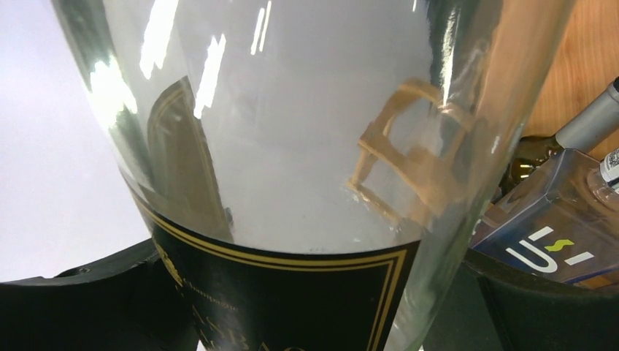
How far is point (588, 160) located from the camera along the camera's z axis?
0.193 metres

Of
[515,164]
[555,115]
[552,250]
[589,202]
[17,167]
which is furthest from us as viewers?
[17,167]

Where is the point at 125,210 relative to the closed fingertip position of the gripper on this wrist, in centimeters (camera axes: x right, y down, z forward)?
(-34.6, 4.0, 42.3)

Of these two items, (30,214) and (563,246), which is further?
(30,214)

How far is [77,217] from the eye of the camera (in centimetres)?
56.3

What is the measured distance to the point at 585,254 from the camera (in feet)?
0.618

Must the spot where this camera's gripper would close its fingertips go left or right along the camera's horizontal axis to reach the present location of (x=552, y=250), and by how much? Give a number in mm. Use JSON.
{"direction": "right", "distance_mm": 155}

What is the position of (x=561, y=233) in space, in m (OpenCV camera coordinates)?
(0.151, 0.034, 0.191)

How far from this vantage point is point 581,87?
346 millimetres

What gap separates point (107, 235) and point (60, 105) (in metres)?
0.240

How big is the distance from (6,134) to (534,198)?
2.465ft

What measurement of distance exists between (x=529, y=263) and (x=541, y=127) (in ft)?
0.841

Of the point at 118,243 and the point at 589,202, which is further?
the point at 118,243

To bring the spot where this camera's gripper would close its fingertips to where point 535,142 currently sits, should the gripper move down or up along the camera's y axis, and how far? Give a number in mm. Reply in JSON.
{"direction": "up", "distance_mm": 53}

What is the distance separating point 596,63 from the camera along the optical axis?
0.329 m

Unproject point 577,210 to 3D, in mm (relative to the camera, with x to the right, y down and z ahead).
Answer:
(151, 18, 180)

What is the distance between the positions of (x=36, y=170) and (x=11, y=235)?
11.7cm

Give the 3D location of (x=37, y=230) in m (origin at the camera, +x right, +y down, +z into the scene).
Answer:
(-0.488, 0.091, 0.547)

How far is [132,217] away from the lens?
57.4cm

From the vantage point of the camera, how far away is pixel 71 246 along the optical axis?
56.3 centimetres

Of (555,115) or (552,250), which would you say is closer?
(552,250)

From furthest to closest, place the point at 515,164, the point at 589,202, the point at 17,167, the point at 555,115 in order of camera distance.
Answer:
1. the point at 17,167
2. the point at 555,115
3. the point at 515,164
4. the point at 589,202

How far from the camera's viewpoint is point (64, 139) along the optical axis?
0.546 m

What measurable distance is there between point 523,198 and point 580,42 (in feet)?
0.834

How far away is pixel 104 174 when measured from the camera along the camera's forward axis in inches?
22.13

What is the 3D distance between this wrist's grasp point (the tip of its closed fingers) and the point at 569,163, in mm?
169

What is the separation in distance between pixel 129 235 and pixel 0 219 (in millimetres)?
205
